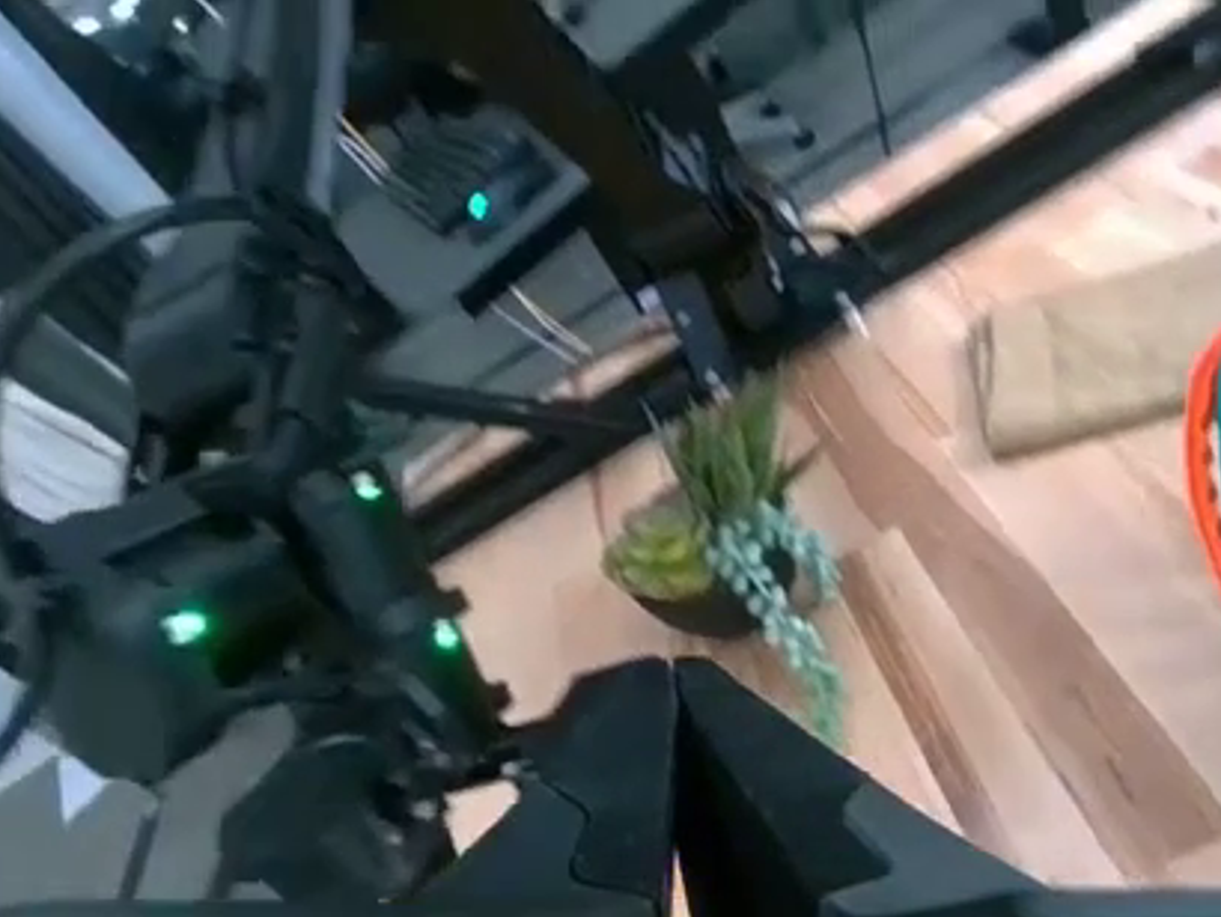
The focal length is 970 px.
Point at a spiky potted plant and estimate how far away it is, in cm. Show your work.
Position in the image: (710, 549)
Edge pixels: (640, 604), (826, 549)
Size in the image = √((826 - 640)² + (604 - 549)²) = 194 px
Physical size ≈ 10.2 cm
Depth = focal length × physical size / size in the image = 970 × 10.2 / 194 = 51.0 cm
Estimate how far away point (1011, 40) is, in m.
2.82
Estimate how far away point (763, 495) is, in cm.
50.7
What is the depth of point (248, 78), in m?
0.32
